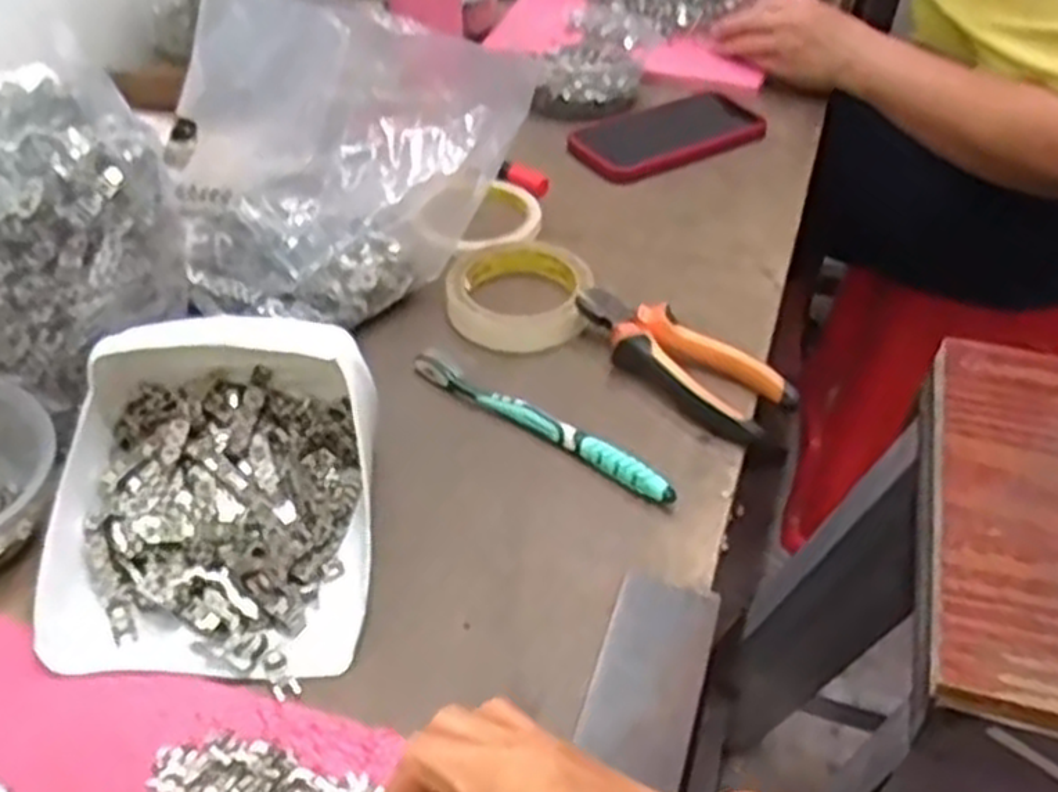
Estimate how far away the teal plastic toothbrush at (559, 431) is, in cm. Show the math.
Opposite edges: (417, 357), (676, 498)
Actual span parallel to the image plane ~ 17.2 cm
Span in pixels = sqrt((676 - 417)**2 + (498 - 357)**2) = 295 px
Focal length ~ 1020 px
Distance from the camera = focal length * actual span / span in pixels = 1020 * 17.2 / 295 = 59.5 cm
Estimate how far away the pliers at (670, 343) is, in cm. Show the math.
Opposite edges: (587, 288), (790, 407)
Actual span parallel to the image plane ~ 14.6 cm
Span in pixels = sqrt((790 - 587)**2 + (407 - 288)**2) = 235 px
Distance from the camera = focal length * actual span / span in pixels = 1020 * 14.6 / 235 = 63.4 cm
